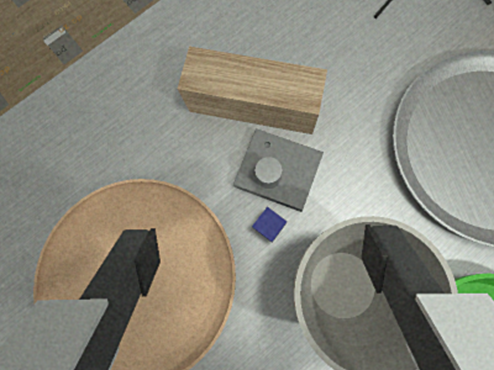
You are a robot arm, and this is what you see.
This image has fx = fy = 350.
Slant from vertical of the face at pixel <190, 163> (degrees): 90 deg
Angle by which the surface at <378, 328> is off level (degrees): 76 deg
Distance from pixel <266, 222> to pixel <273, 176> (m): 0.039 m
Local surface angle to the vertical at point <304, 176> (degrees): 90 deg
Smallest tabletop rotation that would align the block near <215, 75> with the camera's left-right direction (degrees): 12 deg
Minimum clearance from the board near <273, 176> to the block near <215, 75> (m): 0.009 m
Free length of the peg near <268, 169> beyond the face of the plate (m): 0.025 m
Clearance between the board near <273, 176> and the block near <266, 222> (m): 0.008 m
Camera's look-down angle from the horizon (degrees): 77 deg
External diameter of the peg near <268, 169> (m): 0.022 m
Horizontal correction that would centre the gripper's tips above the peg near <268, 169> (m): 0.064 m
